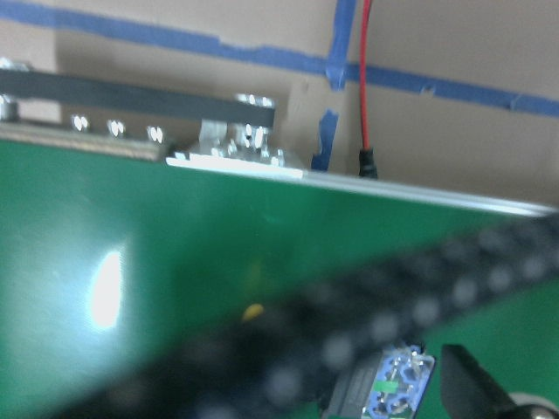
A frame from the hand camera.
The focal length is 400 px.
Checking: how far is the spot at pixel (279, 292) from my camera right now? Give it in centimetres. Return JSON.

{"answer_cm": 17.8}

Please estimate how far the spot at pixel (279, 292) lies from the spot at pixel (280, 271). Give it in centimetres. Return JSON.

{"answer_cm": 1.1}

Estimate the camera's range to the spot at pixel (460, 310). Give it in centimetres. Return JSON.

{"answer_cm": 13.7}

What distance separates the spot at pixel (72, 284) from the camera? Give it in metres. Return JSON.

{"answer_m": 0.168}

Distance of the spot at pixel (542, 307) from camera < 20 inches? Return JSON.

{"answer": true}

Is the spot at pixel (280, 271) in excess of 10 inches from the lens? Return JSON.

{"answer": false}

